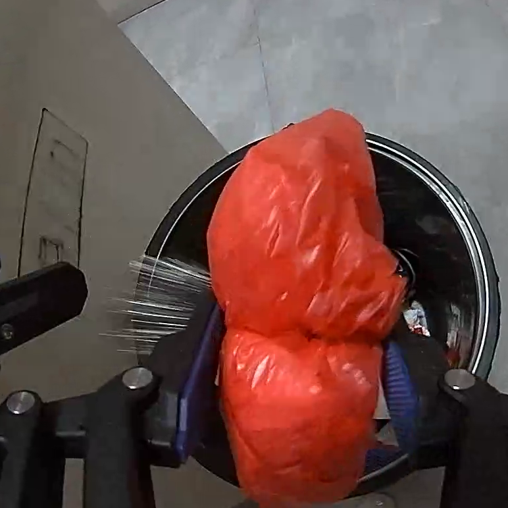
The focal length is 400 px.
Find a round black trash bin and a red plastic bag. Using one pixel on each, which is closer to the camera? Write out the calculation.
Round black trash bin: pixel (431, 226), depth ~ 25.4 cm
Red plastic bag: pixel (303, 273), depth ~ 8.4 cm
Depths: 8.4 < 25.4
Closer to the camera: red plastic bag
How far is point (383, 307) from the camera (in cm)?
8.5
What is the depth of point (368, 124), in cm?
103.2
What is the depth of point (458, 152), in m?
0.922
